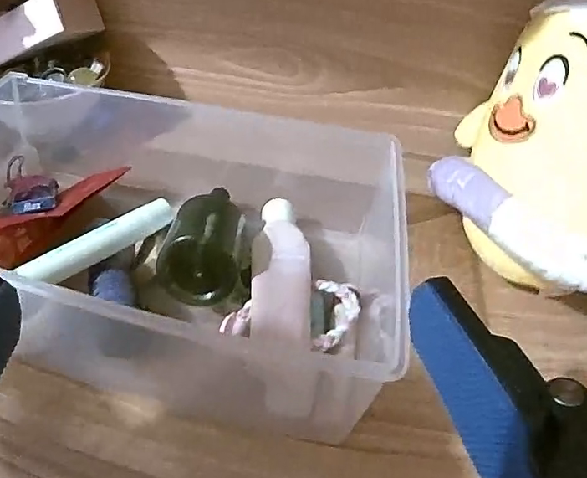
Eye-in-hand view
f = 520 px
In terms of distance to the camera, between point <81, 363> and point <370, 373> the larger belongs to point <81, 363>.
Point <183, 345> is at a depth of 19.1 centimeters.
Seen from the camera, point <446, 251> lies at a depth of 34.4 centimeters.
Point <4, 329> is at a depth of 9.8 centimeters.
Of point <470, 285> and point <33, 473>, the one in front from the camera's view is point <33, 473>.
